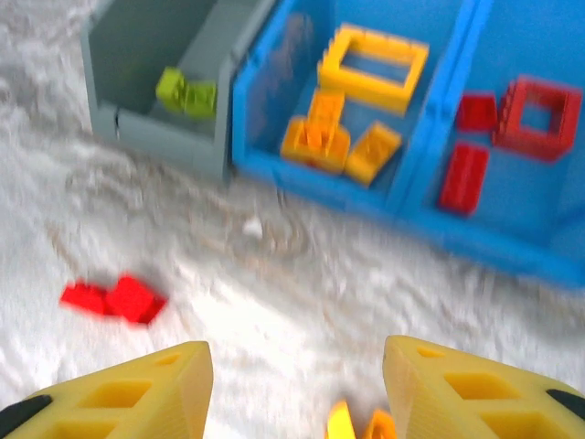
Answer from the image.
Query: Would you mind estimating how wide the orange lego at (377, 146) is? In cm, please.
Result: 3.5
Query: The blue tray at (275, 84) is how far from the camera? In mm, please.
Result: 322
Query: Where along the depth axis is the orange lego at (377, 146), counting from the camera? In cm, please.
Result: 34.5
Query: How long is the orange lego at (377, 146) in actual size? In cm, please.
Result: 6.0
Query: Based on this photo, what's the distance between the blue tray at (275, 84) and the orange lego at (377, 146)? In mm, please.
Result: 112
